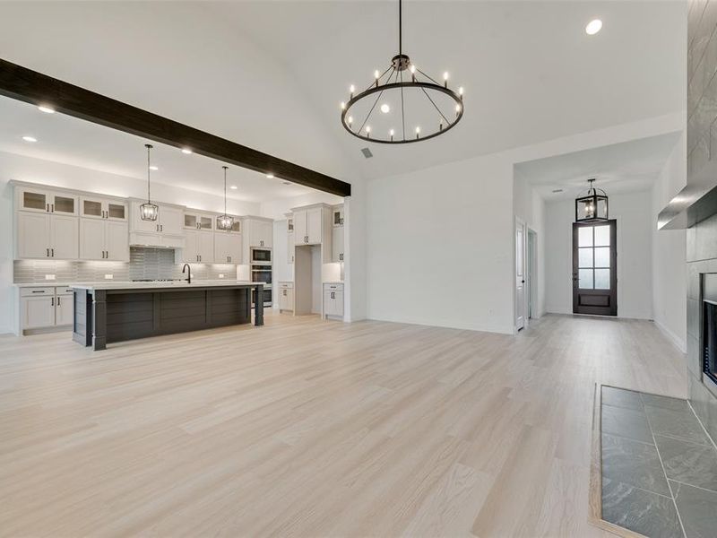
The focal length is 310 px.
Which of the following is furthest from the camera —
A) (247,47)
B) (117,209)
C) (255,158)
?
(117,209)

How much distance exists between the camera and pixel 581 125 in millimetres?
4695

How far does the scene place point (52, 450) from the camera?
1912 mm

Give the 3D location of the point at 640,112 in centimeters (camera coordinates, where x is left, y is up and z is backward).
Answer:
(-391, 217, -429)

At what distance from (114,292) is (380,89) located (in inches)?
186

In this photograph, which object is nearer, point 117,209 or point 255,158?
point 255,158

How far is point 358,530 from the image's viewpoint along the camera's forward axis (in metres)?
1.30

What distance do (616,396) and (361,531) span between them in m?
2.69

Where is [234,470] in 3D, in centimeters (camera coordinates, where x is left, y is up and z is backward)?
(68, -111, -170)

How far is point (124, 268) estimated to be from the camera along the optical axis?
7.11m

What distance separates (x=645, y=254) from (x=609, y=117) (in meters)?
4.63

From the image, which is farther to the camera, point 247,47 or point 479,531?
point 247,47

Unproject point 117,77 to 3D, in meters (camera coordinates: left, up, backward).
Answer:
(2.84, 2.26, -3.68)

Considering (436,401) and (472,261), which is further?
(472,261)

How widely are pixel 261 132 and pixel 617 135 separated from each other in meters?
5.53

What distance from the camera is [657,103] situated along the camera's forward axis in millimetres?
4125

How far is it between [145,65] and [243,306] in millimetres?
4435

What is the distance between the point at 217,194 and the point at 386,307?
5.71m

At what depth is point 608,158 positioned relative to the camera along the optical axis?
5.15 m

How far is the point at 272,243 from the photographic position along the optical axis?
976 centimetres

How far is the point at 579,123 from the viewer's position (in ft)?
15.3

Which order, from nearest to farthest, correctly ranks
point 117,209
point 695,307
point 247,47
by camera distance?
point 695,307 → point 247,47 → point 117,209

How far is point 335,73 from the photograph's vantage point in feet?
16.5
